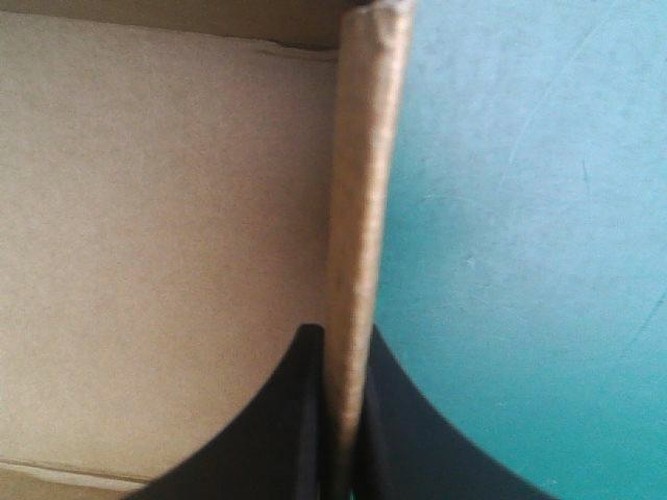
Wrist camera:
The scene depth at the spot at pixel (191, 435) is 0.191 m.
The distance between the lens and the spot at pixel (75, 101) is 0.156 m.
Between the spot at pixel (460, 76) and the spot at pixel (289, 456), the one lying at greater depth is the spot at pixel (460, 76).
From the lens, the spot at pixel (267, 223) is about 0.164 m away.
In the real scene, the spot at pixel (267, 223) and the spot at pixel (595, 147) are separated by 0.110 m, point to point.
In this image, the depth of the spot at pixel (637, 198) is roughly 0.173 m.
In camera coordinates, the spot at pixel (595, 147) has a depth of 0.170 m.
